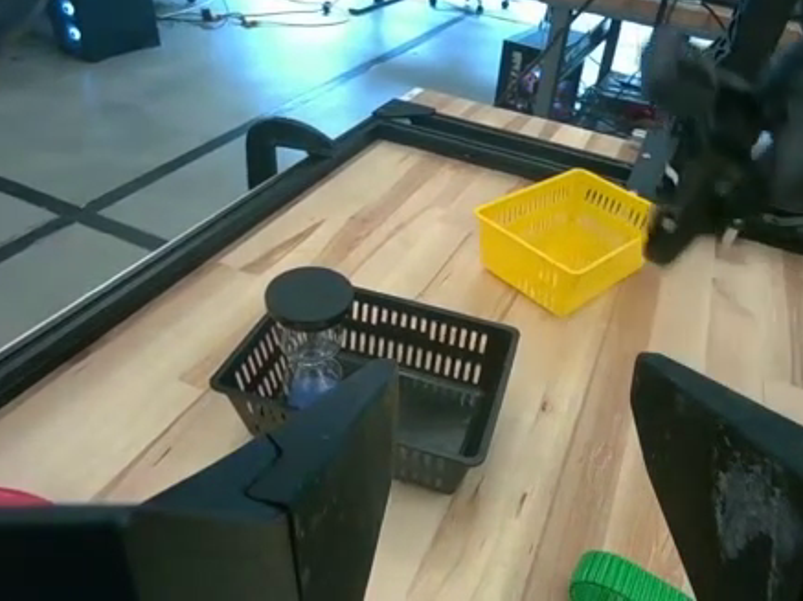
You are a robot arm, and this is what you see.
The dark cap lies to the gripper's left.
The black basket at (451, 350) lies to the gripper's left.
The black basket lies ahead of the gripper tips, along the gripper axis, by 10.3 inches.
Counting only the direction the gripper points, the dark cap is ahead of the jaw tips by 7.8 inches.
